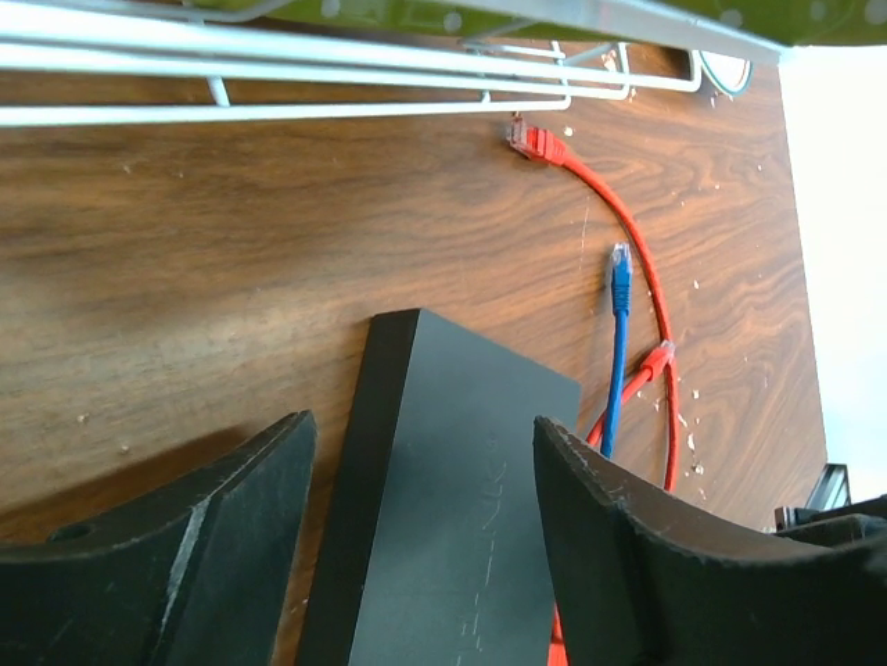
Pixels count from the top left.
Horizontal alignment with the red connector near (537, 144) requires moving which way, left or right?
Right
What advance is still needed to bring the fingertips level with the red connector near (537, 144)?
16.2 centimetres
